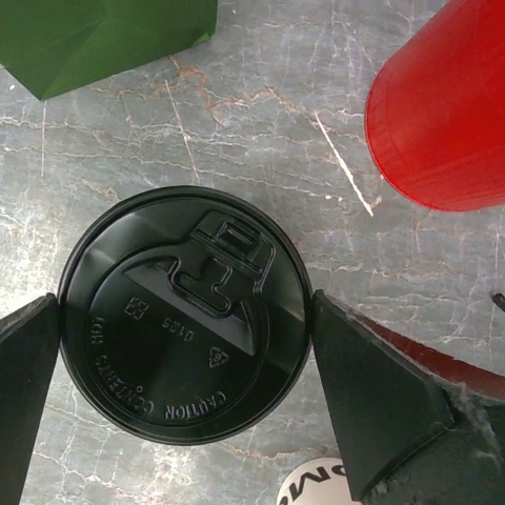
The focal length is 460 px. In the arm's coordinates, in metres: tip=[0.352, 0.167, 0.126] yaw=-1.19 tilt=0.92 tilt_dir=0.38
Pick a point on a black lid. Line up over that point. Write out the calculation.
Black lid: at (186, 289)
Spot straight below the gripper: (184, 305)
Offset right in the image ≈ 0.001 m
Offset up in the image ≈ 0.005 m
Image right, in the arm's axes = (cos(yaw), sin(yaw)) = (cos(-1.19), sin(-1.19)) = (0.372, -0.928)
Image up, in the arm's axes = (-sin(yaw), cos(yaw)) = (0.928, 0.372)
Move = offset right × image right + offset up × image up = 0.001 × (0.372, -0.928) + 0.005 × (0.928, 0.372) = (0.005, 0.001) m
Target = tip + move = (0.352, 0.167) + (0.005, 0.001) = (0.357, 0.168) m
Distance to move = √(0.005² + 0.001²) = 0.005 m
Lined up already (within 0.02 m)? 0.005 < 0.02, so yes
